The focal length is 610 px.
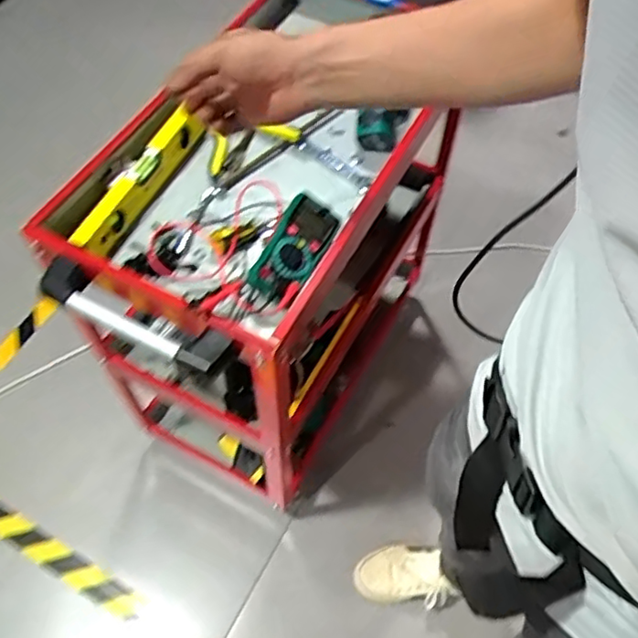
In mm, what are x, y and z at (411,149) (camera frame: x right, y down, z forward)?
(125, -229, 826)

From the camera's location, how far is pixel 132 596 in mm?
1241

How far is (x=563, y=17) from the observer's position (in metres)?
0.422

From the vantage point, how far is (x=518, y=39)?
44.3cm

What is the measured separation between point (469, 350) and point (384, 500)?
1.335 ft

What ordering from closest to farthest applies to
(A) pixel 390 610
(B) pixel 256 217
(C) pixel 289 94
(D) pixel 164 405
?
(C) pixel 289 94 < (B) pixel 256 217 < (A) pixel 390 610 < (D) pixel 164 405

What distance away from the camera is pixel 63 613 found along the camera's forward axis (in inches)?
47.67

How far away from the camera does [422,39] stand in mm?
473

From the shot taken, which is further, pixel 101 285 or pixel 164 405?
pixel 164 405

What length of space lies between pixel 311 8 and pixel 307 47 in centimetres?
65.4

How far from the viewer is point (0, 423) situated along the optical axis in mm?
1357

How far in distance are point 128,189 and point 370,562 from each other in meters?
0.826

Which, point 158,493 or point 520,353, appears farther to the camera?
point 158,493

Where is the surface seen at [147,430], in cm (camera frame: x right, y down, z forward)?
(-35.6, 23.1, 127.0)

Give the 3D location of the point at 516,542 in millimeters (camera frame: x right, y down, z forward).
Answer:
(146, 164, 450)

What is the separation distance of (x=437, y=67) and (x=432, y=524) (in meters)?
1.012

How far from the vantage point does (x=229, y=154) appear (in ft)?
2.835

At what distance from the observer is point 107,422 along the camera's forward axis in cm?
139.9

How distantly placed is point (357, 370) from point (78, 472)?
2.141 ft

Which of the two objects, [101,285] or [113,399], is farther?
[113,399]

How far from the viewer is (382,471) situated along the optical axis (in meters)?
1.311

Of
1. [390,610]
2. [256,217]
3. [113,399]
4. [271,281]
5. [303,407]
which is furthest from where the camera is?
[113,399]

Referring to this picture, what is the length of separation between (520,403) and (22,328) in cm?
136.4
